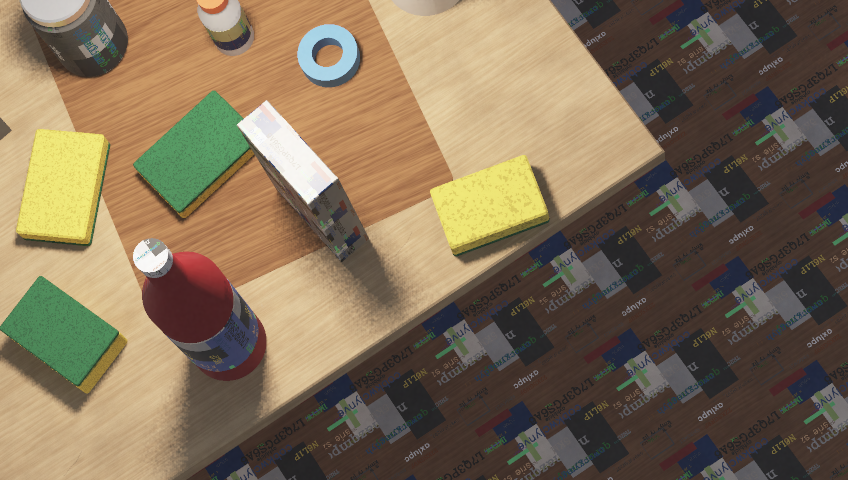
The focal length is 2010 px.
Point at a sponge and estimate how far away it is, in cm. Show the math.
Location: (63, 187)
Edges: (52, 242), (73, 132)
Apparent size = √((73 - 52)² + (242 - 132)²) = 112 px
Physical size ≈ 11.5 cm
Distance from the camera = focal length × physical size / apparent size = 2010 × 11.5 / 112 = 206.4 cm
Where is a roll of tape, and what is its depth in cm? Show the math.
Location: (322, 40)
Edges: (315, 28), (342, 83)
Apparent size = √((342 - 315)² + (83 - 28)²) = 61 px
Physical size ≈ 6.5 cm
Distance from the camera = focal length × physical size / apparent size = 2010 × 6.5 / 61 = 214.2 cm
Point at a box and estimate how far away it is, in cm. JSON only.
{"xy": [303, 180], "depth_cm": 181.8}
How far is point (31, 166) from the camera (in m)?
2.031
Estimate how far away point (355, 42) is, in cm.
203.3
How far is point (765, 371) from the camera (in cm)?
280.2
